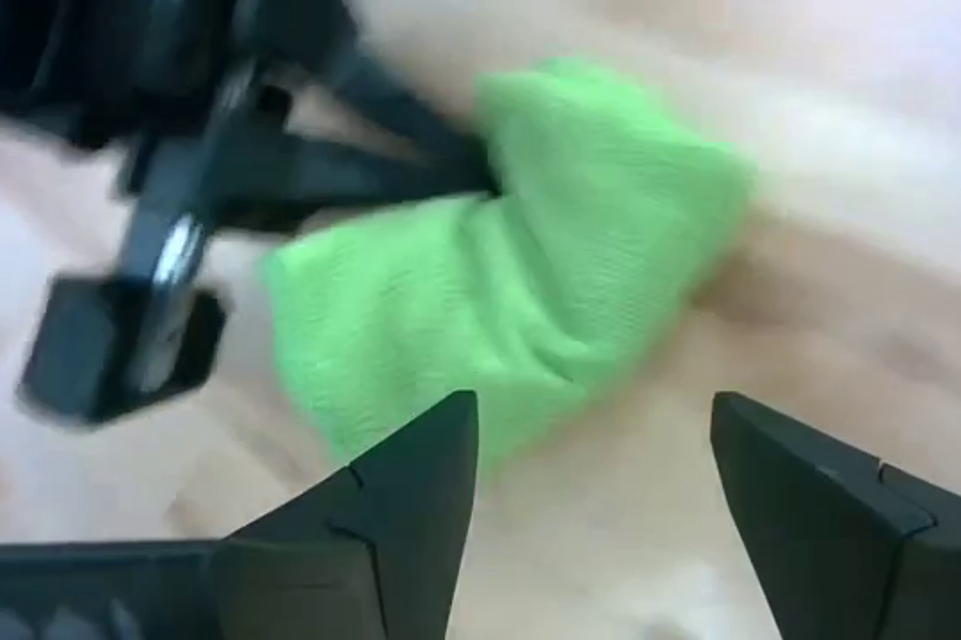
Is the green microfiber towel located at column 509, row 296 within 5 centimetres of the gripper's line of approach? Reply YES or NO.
YES

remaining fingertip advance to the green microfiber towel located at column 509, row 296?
The green microfiber towel located at column 509, row 296 is 0.033 metres ahead.

